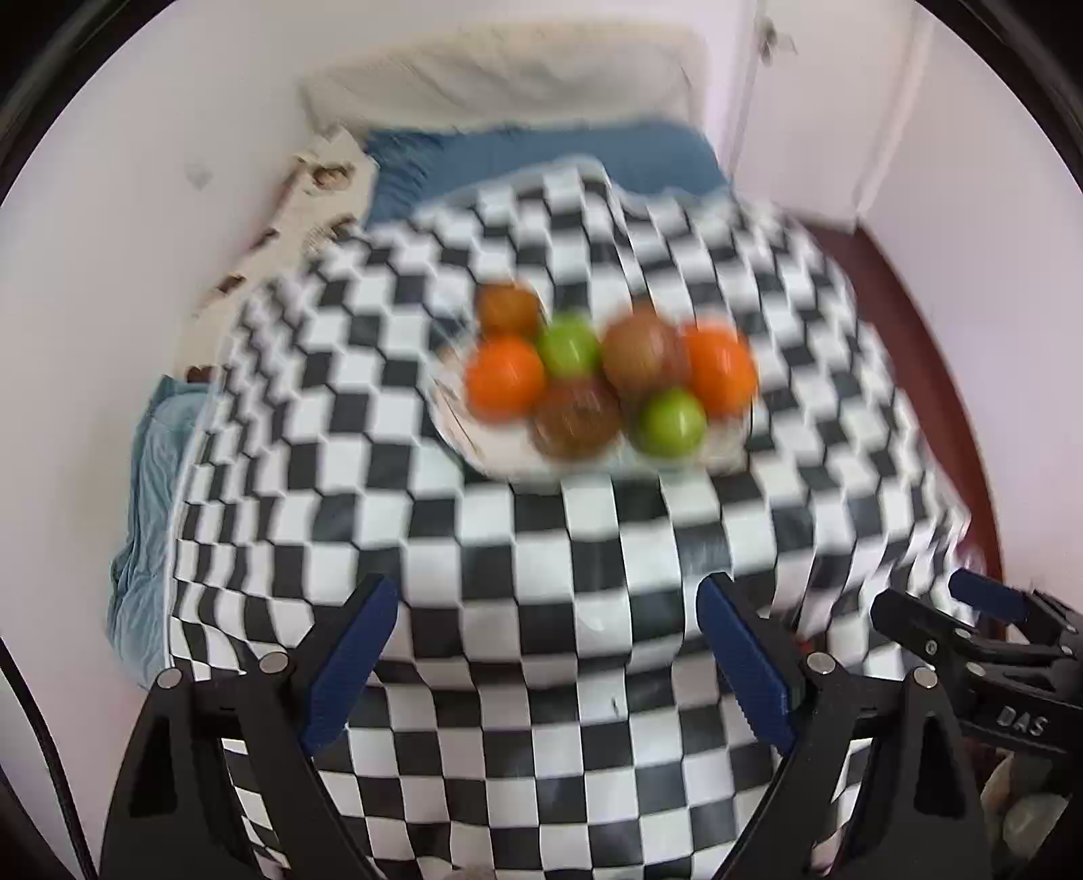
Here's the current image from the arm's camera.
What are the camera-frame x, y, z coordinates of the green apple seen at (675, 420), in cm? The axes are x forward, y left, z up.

(30.2, -9.5, 3.0)

